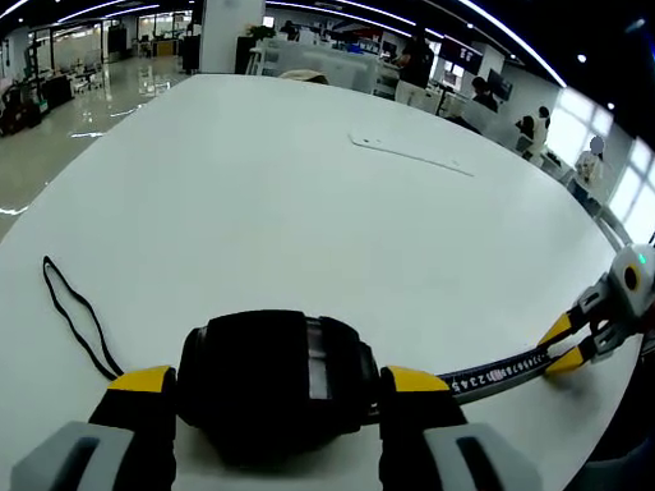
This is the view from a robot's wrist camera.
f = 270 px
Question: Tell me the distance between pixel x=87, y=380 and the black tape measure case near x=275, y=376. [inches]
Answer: Approximately 5.6 in.

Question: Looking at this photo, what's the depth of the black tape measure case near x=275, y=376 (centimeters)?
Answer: Roughly 7.2 cm from the viewpoint.

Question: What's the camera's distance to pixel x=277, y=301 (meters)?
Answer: 0.191 m or so.

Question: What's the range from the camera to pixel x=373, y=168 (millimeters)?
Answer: 396 mm from the camera.

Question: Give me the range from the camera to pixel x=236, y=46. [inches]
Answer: It's roughly 136.5 in from the lens.

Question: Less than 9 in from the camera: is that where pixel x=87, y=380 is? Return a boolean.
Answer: true

